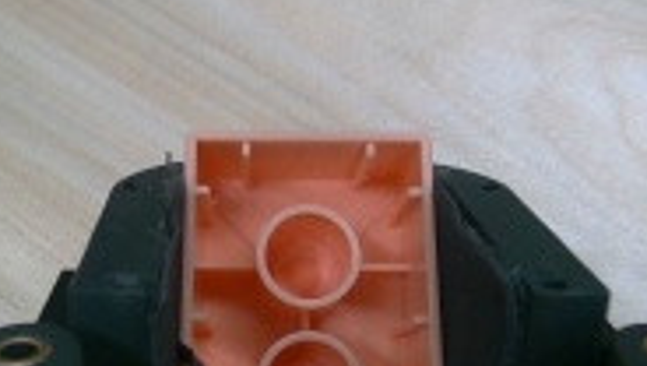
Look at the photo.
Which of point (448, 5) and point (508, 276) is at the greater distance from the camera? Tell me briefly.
Point (448, 5), by depth.
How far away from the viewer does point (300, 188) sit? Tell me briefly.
9.8 centimeters, roughly.
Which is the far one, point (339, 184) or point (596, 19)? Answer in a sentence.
Point (596, 19) is the farther one.
